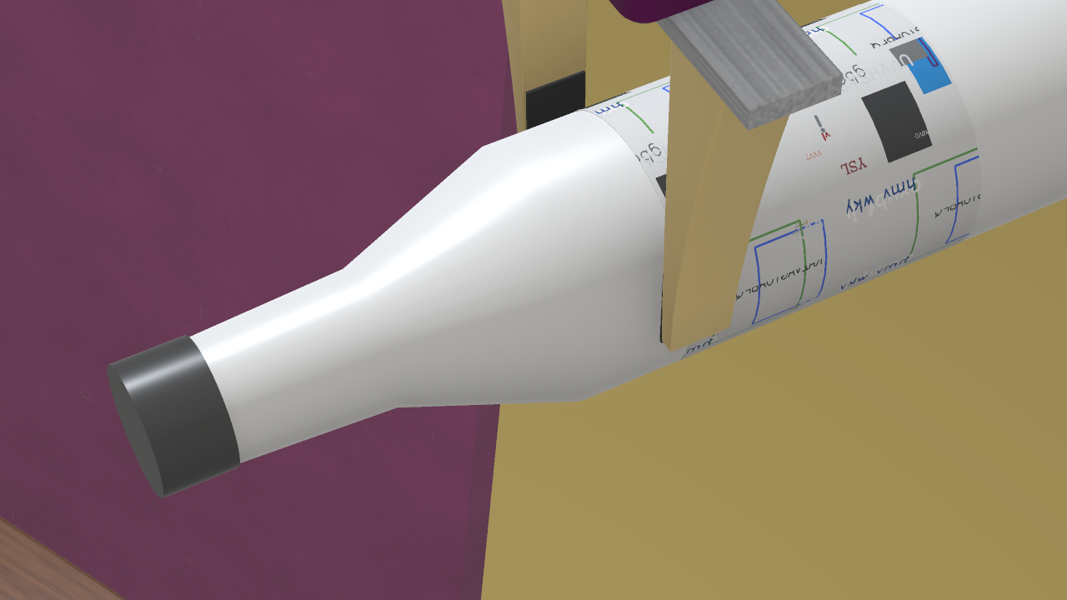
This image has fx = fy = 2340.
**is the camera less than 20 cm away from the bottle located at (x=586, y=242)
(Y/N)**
N

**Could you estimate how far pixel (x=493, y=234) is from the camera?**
48.8 cm

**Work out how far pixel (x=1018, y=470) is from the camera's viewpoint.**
174.4 cm

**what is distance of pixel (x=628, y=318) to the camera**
49.3 cm

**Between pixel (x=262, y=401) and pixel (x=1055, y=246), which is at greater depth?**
Pixel (x=1055, y=246)

